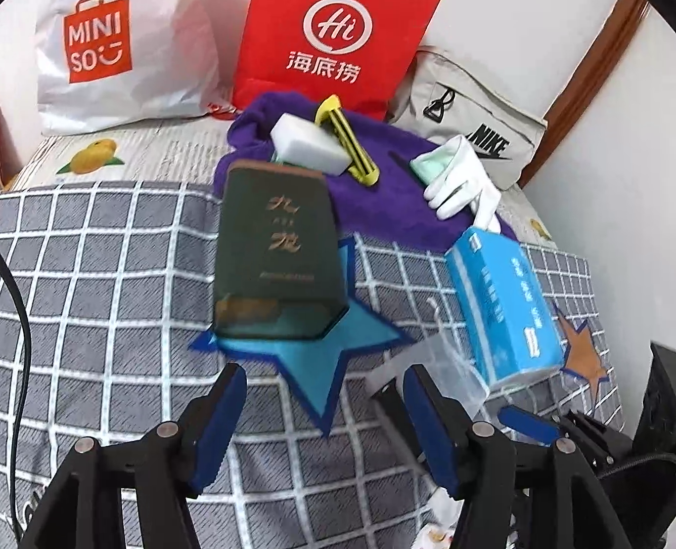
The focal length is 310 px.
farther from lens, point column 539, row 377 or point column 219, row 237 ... point column 539, row 377
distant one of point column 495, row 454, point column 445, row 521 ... point column 445, row 521
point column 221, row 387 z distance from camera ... 9.4 centimeters
